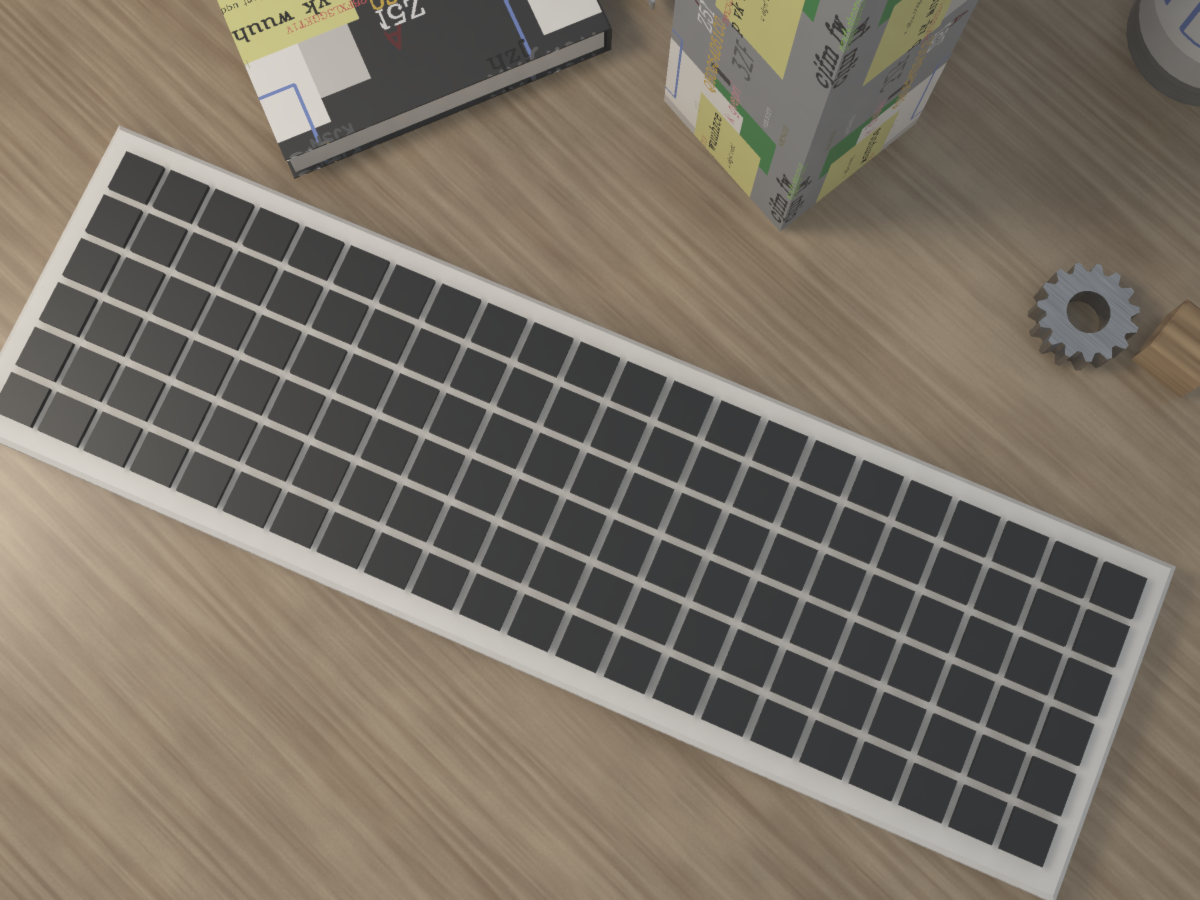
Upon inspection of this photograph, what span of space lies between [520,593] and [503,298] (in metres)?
0.112

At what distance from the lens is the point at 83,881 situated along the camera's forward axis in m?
0.565

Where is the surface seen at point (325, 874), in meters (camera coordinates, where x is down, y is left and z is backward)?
(0.153, 0.099, -0.566)

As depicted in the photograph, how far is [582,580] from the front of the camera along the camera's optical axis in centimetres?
57.3

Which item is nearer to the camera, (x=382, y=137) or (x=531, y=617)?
(x=531, y=617)

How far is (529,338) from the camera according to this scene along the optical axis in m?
0.588

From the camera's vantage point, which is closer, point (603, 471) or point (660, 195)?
point (603, 471)

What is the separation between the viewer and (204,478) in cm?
57.7

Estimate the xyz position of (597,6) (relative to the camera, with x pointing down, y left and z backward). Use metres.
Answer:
(-0.173, 0.001, -0.612)

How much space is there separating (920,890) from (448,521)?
21.7 centimetres

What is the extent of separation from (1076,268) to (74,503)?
39.0 cm

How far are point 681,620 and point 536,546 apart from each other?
5.9 centimetres

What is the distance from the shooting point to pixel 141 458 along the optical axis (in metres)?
0.578

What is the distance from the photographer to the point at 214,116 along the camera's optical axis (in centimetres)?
62.3

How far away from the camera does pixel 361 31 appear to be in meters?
0.609

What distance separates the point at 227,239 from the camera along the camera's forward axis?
0.598 meters

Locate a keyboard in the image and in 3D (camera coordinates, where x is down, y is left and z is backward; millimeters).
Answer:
(584, 509), at (22, 6, -575)
